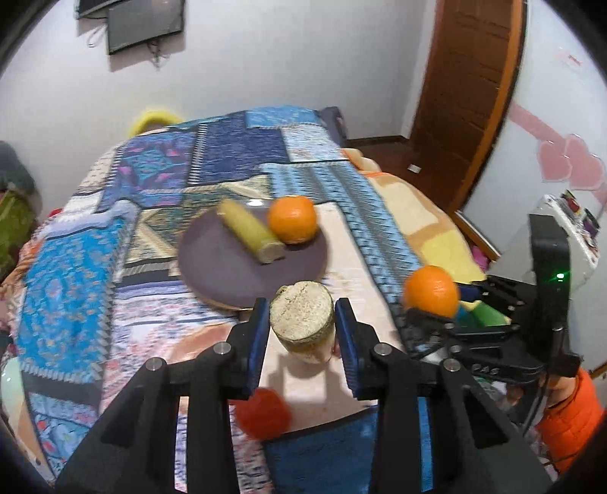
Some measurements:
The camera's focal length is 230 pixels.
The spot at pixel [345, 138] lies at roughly 55.6 in from the camera.
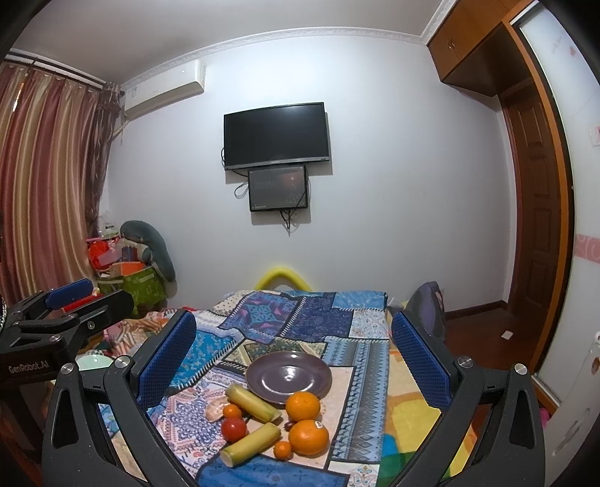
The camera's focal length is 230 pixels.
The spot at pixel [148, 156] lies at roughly 64.1 in from the camera.
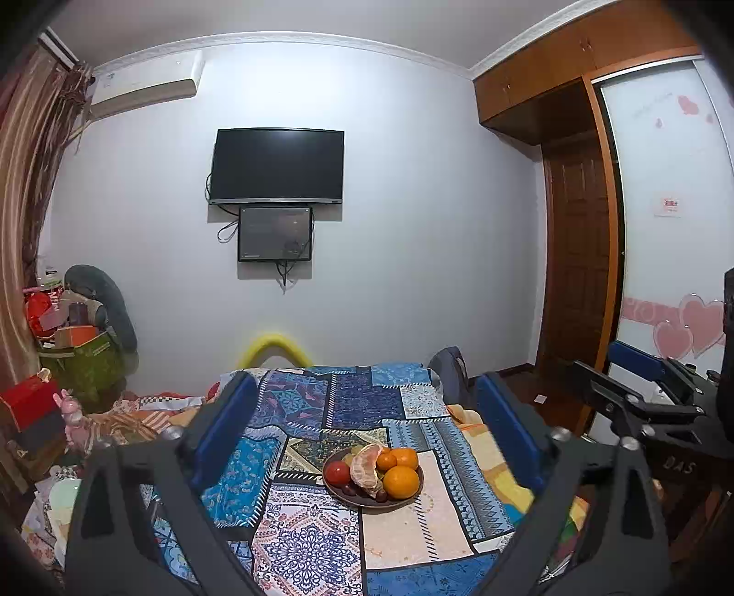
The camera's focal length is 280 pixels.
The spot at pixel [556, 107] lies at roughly 48.2 in from the camera.
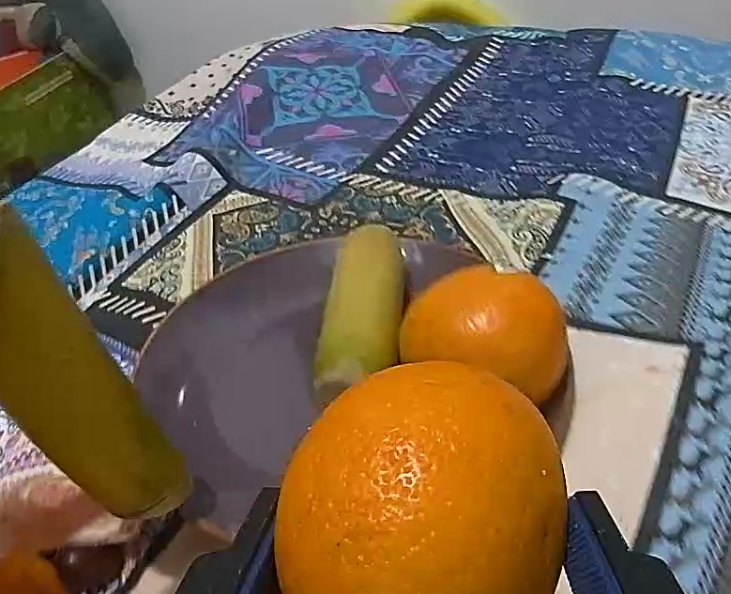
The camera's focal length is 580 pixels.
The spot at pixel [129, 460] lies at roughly 6.6 in from the camera.
